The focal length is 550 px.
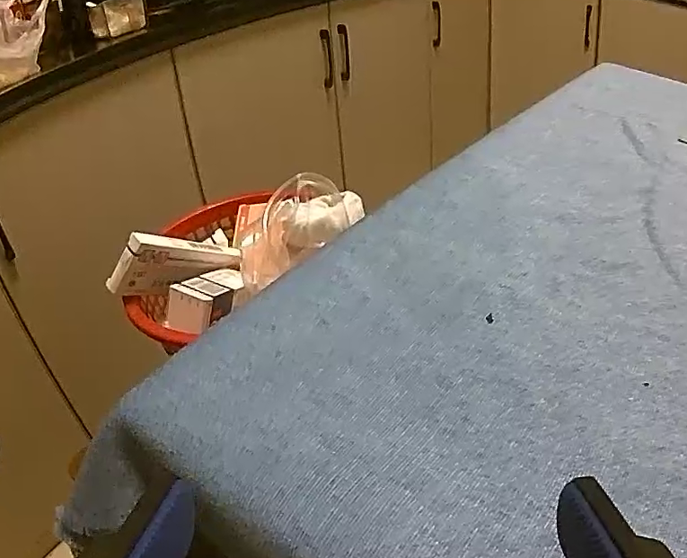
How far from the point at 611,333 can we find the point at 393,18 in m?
1.167

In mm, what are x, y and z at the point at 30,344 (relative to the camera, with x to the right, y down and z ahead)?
(-495, 92, 766)

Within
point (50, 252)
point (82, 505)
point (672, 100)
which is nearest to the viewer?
point (82, 505)

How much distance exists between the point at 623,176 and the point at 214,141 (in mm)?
741

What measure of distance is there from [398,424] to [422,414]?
1.0 centimetres

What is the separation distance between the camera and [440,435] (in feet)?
0.644

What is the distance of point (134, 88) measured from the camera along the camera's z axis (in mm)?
776

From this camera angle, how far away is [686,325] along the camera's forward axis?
9.14 inches

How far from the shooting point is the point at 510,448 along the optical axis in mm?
188

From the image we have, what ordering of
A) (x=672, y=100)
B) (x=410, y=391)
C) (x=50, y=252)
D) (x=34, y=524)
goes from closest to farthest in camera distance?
(x=410, y=391)
(x=672, y=100)
(x=50, y=252)
(x=34, y=524)

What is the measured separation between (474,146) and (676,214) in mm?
160

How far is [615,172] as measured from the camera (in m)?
0.368

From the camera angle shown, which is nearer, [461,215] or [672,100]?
[461,215]

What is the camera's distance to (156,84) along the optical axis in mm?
808

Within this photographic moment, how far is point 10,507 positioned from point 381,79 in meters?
1.195

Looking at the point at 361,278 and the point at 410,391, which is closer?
the point at 410,391

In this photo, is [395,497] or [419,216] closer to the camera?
[395,497]

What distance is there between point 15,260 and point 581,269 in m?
0.747

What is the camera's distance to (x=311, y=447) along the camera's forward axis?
0.197m

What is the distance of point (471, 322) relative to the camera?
246 mm

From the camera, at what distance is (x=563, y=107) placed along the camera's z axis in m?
0.483

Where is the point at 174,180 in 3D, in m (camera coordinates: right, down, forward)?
(-0.287, -0.171, 0.903)

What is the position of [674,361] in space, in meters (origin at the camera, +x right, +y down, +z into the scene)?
(0.149, 0.034, 0.214)
